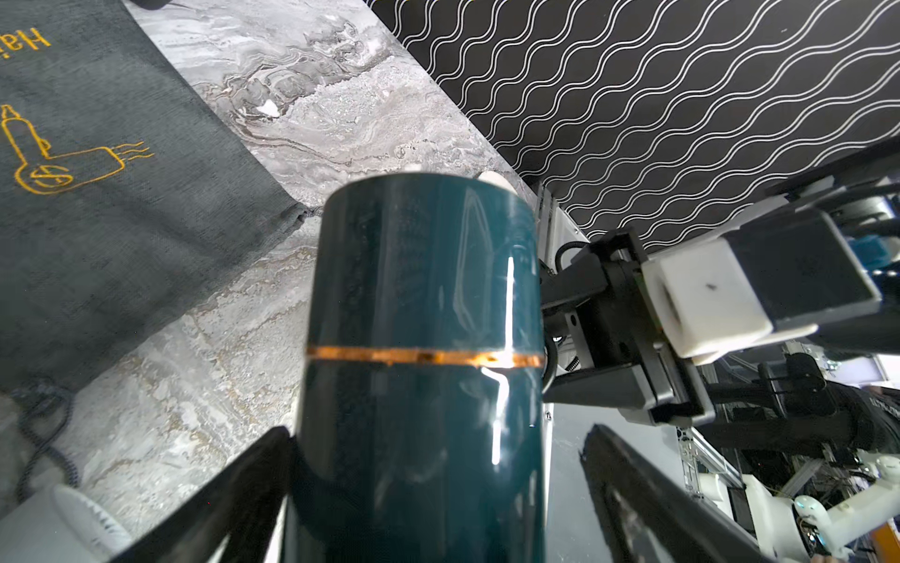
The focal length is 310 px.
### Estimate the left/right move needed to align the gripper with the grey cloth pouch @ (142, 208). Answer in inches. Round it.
Left by 9 in

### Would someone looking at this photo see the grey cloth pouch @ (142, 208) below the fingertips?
No

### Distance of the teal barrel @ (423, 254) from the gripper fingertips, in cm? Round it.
Approximately 6 cm

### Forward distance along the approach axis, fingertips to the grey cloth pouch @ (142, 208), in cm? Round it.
Approximately 16 cm

